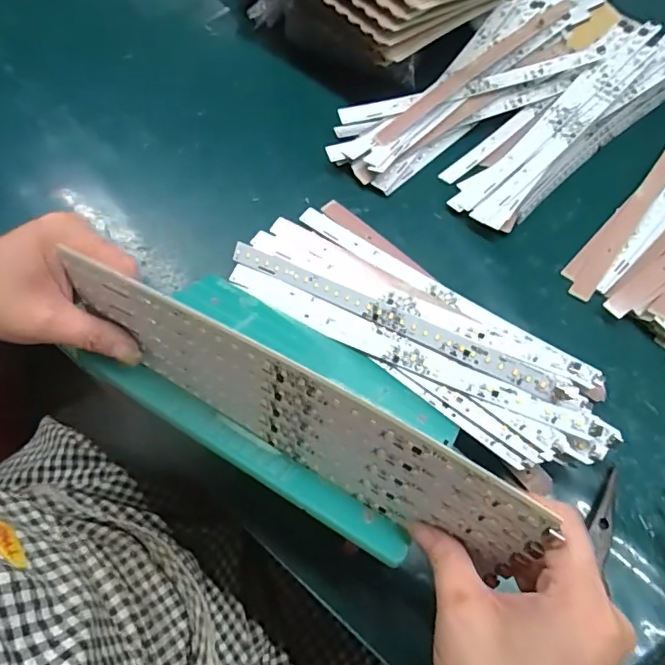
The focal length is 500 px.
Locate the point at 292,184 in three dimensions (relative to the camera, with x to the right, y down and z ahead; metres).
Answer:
(-0.040, -0.147, 0.491)

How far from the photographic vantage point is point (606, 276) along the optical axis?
43.6 centimetres

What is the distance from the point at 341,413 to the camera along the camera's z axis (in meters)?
0.245

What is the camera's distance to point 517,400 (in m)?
0.344

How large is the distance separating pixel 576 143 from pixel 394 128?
18.0cm

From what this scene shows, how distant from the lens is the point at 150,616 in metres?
0.359

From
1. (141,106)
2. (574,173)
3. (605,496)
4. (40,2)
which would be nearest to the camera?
(605,496)

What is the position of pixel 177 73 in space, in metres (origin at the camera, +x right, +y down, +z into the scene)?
(-0.182, -0.302, 0.579)

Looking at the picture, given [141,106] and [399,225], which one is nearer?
[399,225]

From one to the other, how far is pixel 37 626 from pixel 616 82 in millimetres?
636

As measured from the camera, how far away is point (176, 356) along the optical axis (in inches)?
11.49

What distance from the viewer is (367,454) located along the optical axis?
0.257 m

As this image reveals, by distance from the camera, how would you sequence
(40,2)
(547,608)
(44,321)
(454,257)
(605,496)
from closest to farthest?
(547,608), (44,321), (605,496), (454,257), (40,2)

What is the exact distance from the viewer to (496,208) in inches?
18.05

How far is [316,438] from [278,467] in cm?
3.6

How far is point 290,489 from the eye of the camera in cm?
28.4

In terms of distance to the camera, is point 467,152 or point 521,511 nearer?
point 521,511

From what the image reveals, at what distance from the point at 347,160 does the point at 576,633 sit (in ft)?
1.387

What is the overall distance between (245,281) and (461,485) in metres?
0.270

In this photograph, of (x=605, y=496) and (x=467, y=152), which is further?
(x=467, y=152)

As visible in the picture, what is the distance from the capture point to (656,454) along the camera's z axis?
370 mm

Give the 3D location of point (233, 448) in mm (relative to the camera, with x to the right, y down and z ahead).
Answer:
(-59, 69, 295)

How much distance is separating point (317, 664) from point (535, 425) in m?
0.286
